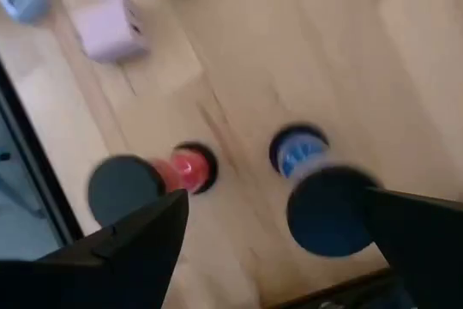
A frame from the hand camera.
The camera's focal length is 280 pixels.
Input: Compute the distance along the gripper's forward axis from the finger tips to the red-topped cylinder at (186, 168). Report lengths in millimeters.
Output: About 90mm.
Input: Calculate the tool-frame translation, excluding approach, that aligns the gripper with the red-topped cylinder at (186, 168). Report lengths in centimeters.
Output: Move 5.8cm to the left and 2.5cm down.
